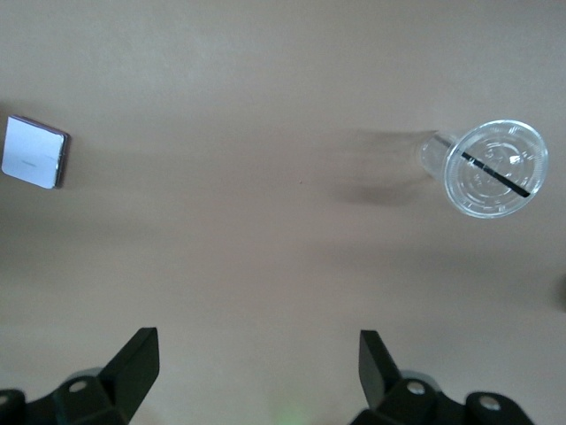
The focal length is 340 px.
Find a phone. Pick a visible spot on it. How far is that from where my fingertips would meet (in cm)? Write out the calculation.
Where the fingertips would meet: at (262, 338), depth ≈ 16.4 cm
Phone: at (36, 151), depth ≈ 48.1 cm
Ahead = object depth - fingertip depth = 48.1 - 16.4 = 31.7 cm
Right of the fingertips ≈ -34.2 cm
Down from the fingertips ≈ -14.8 cm
Straight-line distance = sqrt(ahead^2 + right^2 + down^2) = sqrt(31.7^2 + (-34.2)^2 + (-14.8)^2) = 48.9 cm
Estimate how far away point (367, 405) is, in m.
0.605
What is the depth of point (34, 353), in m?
0.608
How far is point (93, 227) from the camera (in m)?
0.528
